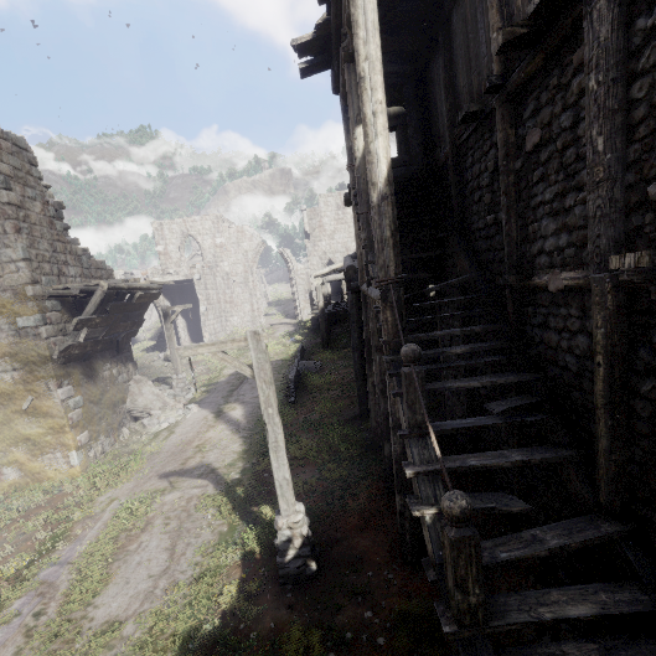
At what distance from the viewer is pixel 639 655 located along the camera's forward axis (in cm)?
334

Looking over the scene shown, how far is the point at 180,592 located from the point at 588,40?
10.2 metres

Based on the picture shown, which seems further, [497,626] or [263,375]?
[263,375]

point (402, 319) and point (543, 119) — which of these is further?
point (402, 319)

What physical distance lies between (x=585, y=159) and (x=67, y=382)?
51.2 ft

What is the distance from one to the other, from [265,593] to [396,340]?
5292 mm

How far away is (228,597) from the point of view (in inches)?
280

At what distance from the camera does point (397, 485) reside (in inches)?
279

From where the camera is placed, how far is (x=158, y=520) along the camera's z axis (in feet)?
33.3

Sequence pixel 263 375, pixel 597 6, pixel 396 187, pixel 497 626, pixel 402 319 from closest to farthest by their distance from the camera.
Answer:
pixel 497 626, pixel 597 6, pixel 402 319, pixel 263 375, pixel 396 187

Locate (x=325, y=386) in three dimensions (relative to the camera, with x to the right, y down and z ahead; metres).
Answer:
(-0.06, 2.81, 18.74)

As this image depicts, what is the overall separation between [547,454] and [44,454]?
15.2 meters

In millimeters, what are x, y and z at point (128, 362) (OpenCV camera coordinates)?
(-9022, 1641, 18665)

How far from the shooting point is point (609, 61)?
377 centimetres

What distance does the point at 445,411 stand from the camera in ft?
38.8

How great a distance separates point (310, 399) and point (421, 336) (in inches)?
458

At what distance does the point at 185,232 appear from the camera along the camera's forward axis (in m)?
36.7

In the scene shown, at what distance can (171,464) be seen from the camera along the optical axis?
13.2 meters

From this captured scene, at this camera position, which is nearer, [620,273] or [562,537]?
[620,273]

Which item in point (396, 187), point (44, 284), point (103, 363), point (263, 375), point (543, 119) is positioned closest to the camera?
point (543, 119)

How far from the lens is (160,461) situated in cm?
1346

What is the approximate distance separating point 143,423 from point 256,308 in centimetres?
2097

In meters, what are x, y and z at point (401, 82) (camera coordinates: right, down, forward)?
(1.95, -6.40, 10.62)
